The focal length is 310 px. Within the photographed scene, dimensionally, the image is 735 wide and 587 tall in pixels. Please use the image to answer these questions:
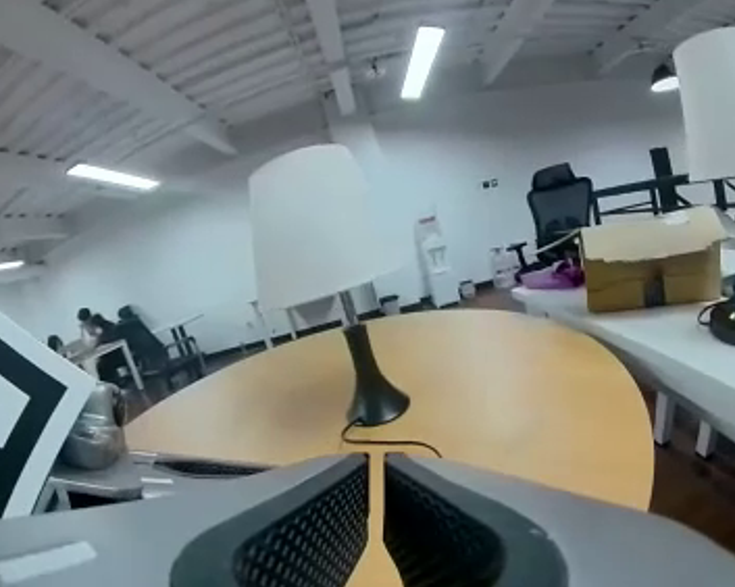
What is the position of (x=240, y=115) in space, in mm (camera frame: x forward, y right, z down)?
(3511, -1596, -2235)

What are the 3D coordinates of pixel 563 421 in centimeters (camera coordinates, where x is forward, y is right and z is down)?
(30.1, 21.8, 14.3)

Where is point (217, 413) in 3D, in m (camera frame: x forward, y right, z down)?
(0.589, -0.310, 0.245)

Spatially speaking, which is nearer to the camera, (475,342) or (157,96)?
(475,342)

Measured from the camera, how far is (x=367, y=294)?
412.3cm

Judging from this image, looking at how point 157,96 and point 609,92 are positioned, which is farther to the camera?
point 609,92

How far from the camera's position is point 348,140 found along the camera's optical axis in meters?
3.705

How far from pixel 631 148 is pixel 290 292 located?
5.500 meters

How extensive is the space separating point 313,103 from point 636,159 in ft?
15.309

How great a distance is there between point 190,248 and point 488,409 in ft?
15.095

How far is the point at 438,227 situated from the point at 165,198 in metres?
3.763

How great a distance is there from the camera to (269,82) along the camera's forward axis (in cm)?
299.3

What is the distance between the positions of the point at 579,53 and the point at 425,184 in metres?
3.130

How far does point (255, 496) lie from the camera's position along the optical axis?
2.70 inches

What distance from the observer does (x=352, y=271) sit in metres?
0.329

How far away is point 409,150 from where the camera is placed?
3.766 m

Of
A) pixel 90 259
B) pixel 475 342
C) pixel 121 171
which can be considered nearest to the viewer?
pixel 475 342

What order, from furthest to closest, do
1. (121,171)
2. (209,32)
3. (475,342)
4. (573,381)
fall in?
1. (121,171)
2. (209,32)
3. (475,342)
4. (573,381)

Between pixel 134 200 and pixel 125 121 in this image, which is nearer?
pixel 125 121

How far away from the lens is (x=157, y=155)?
11.959 ft

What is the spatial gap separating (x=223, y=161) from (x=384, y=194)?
7.234ft

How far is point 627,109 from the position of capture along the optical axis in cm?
342.7

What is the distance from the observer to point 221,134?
3.482 m
